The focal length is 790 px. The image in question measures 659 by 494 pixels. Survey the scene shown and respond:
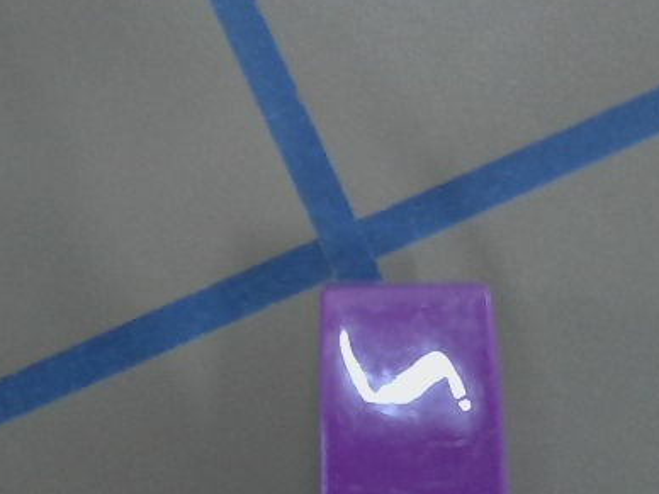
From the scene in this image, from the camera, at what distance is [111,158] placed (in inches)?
7.48

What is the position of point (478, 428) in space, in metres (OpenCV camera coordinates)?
(0.026, 0.032, 0.139)

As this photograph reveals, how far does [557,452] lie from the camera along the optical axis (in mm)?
178

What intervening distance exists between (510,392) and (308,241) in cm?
5.8

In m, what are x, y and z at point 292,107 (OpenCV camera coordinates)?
(-0.009, -0.033, 0.187)

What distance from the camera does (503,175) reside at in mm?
182

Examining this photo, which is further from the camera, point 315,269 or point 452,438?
point 315,269

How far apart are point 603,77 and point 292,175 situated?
0.250ft

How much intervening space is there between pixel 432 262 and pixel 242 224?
45mm

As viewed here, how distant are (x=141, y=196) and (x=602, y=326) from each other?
111 mm

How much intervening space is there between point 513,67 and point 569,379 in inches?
2.89

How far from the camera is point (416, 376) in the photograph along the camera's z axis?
14.1 cm

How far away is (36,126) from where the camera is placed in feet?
0.630

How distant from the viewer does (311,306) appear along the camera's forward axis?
18.4cm

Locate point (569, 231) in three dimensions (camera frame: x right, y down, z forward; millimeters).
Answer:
(55, -4, 180)

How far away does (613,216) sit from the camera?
18.0cm

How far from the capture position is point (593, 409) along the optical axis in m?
0.178

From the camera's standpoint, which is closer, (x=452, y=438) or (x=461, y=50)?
(x=452, y=438)

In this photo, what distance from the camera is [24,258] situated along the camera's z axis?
0.190m

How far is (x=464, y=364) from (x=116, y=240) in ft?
0.300
